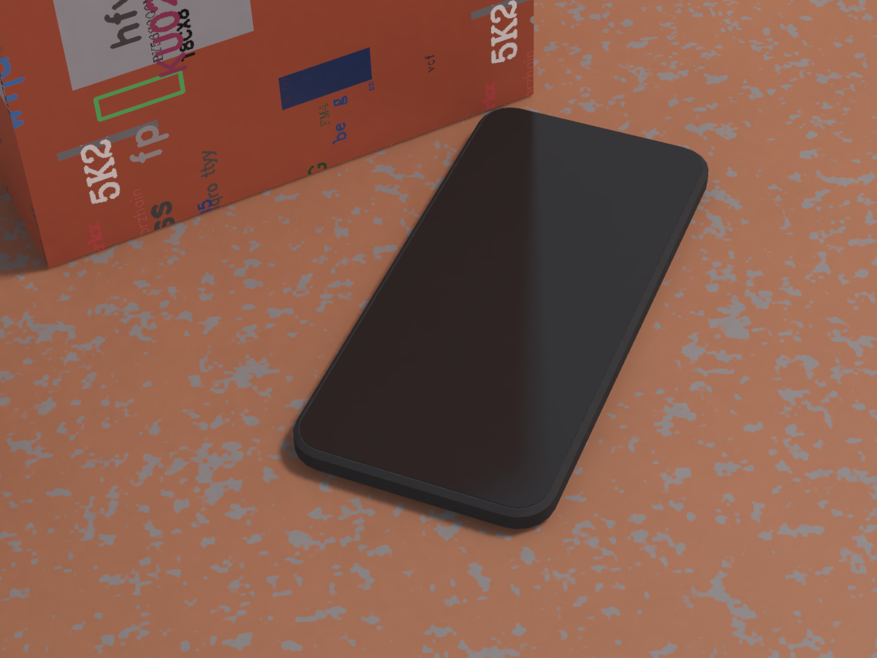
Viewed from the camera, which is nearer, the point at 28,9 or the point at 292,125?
the point at 28,9

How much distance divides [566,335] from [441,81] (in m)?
0.110

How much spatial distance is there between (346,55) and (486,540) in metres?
0.166

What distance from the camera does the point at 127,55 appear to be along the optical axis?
554 millimetres

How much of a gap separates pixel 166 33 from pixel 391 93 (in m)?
0.086

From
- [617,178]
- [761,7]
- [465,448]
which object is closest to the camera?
[465,448]

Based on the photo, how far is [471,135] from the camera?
62.0cm

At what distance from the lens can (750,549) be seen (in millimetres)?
510

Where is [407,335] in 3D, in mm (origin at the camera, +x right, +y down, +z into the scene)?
(-9, 2, 557)

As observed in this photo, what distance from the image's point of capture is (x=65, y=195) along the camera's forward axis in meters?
0.577

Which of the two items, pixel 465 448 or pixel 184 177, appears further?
pixel 184 177

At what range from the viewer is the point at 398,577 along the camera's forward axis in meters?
0.507

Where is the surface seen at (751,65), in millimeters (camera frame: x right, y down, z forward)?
(106, -89, 651)

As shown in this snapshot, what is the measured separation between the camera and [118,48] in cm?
55.1

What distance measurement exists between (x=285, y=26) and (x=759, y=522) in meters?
0.203

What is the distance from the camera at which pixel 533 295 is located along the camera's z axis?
0.566 m

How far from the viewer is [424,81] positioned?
0.616m
